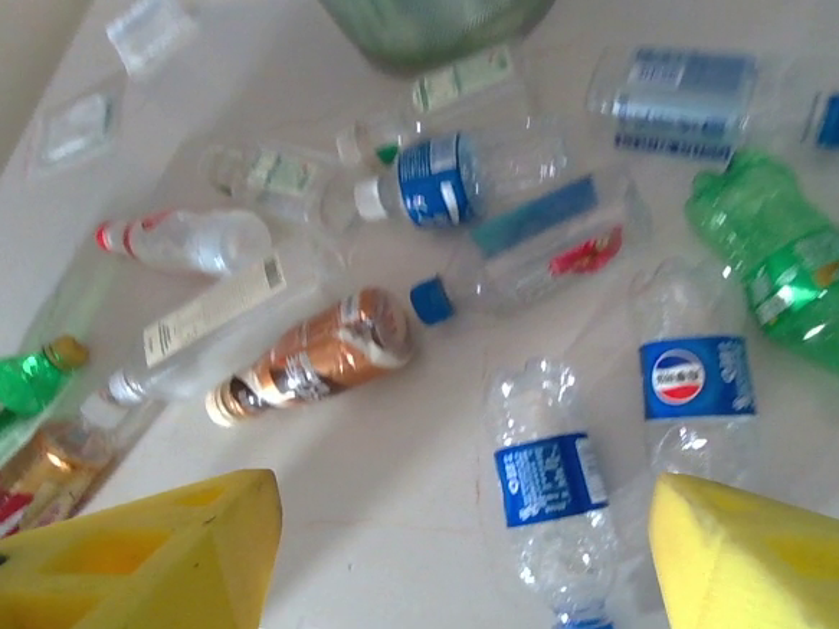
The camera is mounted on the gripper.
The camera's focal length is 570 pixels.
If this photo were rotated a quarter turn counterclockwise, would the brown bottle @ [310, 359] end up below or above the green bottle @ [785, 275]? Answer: below
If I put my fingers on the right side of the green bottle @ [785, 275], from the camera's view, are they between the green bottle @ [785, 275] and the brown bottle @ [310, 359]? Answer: no
